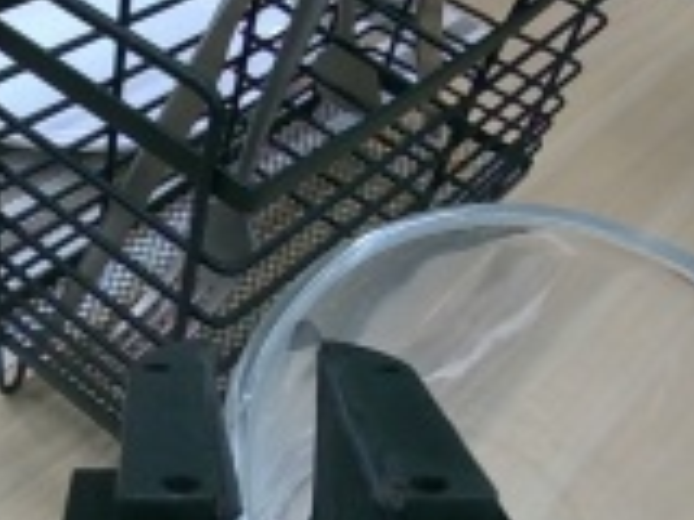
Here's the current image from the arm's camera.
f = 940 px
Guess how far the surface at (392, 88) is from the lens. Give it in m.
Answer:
0.326 m
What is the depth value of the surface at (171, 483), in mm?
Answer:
78 mm
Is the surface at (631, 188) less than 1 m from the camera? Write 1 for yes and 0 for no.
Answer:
1
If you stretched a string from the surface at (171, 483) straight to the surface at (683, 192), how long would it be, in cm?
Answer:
39.7 cm
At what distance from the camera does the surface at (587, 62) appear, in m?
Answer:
0.502 m
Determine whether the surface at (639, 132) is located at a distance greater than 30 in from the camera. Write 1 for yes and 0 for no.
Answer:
0
